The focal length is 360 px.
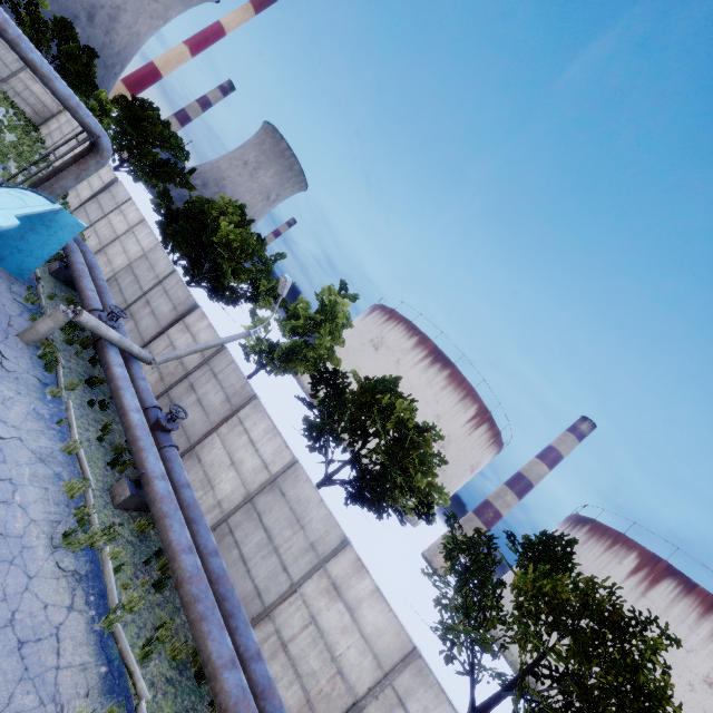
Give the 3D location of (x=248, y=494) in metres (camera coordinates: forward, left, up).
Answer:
(11.25, 3.39, -4.34)

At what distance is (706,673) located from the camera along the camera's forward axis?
160 feet

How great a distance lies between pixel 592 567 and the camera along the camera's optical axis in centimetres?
6412

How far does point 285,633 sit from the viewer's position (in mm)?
9289

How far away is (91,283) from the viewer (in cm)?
1391

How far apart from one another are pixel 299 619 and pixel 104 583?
479cm

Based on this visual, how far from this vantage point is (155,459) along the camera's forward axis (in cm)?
934

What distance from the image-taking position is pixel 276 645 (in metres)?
9.22

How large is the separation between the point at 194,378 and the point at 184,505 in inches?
229

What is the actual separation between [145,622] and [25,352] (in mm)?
7836

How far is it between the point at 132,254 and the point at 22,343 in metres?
10.6

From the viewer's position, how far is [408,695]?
26.7 feet

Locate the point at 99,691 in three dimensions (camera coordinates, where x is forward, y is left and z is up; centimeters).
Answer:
(584, 420, -548)

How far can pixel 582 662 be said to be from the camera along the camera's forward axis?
784 centimetres

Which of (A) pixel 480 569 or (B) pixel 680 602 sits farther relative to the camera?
(B) pixel 680 602

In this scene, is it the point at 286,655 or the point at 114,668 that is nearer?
the point at 114,668

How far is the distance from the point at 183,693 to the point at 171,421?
6.43 metres

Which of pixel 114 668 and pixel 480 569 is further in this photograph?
pixel 480 569

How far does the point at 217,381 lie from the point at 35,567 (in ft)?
25.8

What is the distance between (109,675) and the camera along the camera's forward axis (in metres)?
6.12

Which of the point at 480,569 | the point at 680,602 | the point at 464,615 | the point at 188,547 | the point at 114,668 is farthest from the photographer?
the point at 680,602

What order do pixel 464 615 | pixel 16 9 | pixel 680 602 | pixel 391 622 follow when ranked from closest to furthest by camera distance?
1. pixel 391 622
2. pixel 464 615
3. pixel 16 9
4. pixel 680 602

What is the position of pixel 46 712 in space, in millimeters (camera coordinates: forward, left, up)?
(5082, 4423, -5074)
